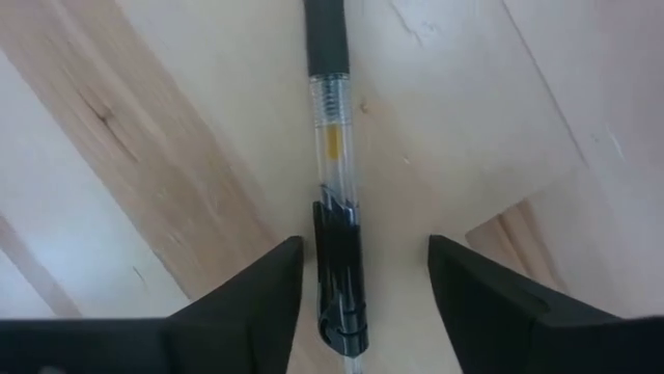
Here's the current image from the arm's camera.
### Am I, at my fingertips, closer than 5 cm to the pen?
yep

